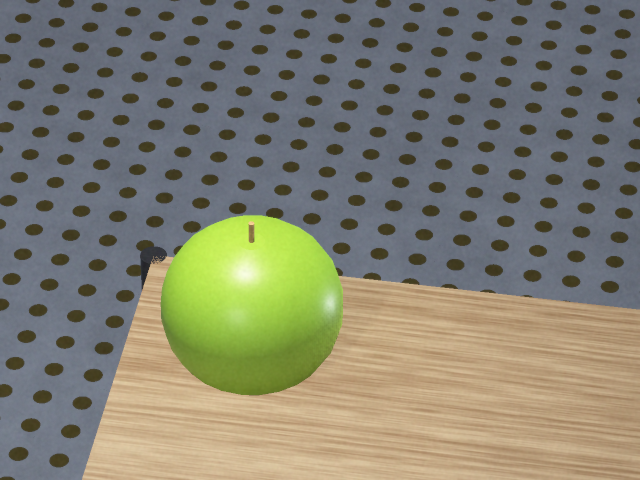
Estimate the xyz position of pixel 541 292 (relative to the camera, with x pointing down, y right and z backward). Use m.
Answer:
(0.063, 0.266, -3.181)

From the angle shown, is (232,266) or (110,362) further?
(110,362)

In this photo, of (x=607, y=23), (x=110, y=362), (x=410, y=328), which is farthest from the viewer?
(x=607, y=23)

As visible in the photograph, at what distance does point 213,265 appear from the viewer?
113.9cm

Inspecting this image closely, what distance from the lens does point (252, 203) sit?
3.30 m

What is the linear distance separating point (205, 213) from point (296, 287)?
2156 mm

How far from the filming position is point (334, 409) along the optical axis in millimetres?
1174

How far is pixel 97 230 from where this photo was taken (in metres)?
3.26

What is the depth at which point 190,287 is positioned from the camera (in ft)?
3.74

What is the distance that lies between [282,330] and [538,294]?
2.06m

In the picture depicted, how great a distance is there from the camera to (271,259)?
1.14m

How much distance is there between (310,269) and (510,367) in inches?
4.44

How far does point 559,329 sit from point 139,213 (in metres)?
2.10

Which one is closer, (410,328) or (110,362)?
(410,328)

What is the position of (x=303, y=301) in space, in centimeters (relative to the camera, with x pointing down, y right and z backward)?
(2.6, -0.7, -113.7)

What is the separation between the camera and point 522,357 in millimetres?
1200

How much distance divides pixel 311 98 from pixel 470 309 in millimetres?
2256

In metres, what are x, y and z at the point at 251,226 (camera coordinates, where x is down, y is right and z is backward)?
(-0.006, -0.029, -1.139)

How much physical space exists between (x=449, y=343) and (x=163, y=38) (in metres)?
2.40

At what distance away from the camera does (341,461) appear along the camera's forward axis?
3.770ft

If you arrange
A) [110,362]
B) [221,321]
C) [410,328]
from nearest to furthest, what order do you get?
[221,321]
[410,328]
[110,362]

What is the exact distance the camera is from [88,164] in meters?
3.36

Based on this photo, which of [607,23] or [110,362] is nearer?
[110,362]
